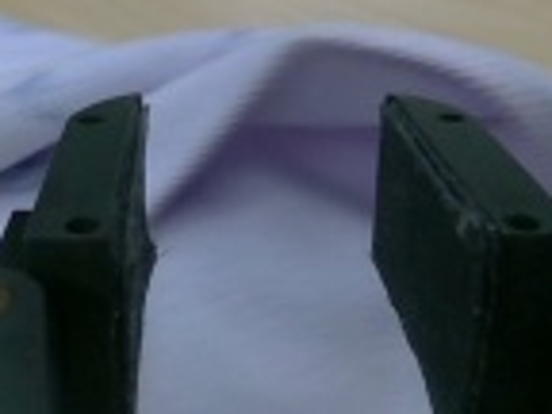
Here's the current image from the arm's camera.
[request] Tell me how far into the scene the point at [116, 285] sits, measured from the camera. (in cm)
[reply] Roughly 7.3 cm from the viewpoint.
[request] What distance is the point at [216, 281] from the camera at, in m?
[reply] It's roughly 0.221 m from the lens.
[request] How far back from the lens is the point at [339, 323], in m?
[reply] About 0.213 m.
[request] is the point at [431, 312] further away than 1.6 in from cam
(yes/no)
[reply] yes
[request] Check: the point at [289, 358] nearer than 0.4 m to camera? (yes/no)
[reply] yes
